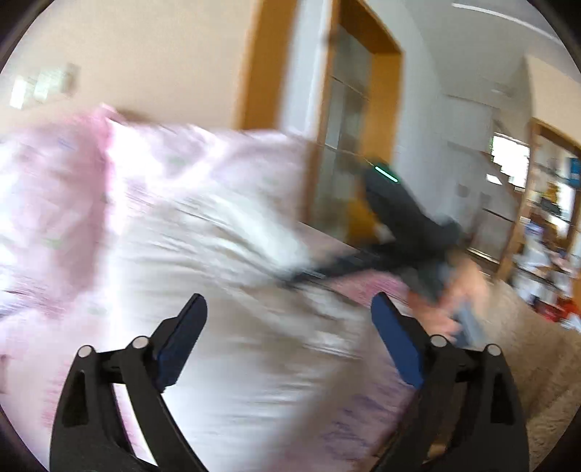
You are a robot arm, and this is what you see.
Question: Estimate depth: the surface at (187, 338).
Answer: About 8.5cm.

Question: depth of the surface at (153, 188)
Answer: About 39.7cm.

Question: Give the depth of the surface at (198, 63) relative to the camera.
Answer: About 43.3cm.

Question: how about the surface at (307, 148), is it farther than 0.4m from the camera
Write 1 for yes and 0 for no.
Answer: 1

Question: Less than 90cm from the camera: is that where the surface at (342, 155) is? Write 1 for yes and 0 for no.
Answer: 0

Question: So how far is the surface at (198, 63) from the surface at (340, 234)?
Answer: About 178.1cm.

